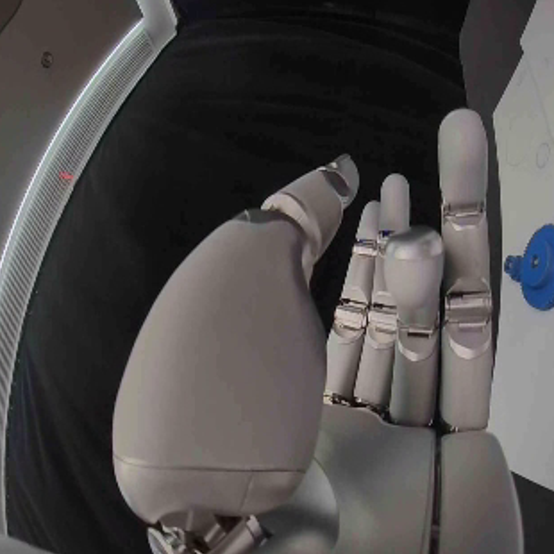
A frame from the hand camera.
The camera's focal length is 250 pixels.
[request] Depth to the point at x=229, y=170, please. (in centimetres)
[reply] 71.2
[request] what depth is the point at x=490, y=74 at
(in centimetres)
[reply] 26.3
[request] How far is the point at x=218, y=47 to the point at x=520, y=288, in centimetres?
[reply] 124.6
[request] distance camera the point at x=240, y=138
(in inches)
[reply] 28.9
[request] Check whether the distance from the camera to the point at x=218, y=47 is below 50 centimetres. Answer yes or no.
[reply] No.
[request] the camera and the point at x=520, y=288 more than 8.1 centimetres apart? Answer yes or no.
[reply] Yes.
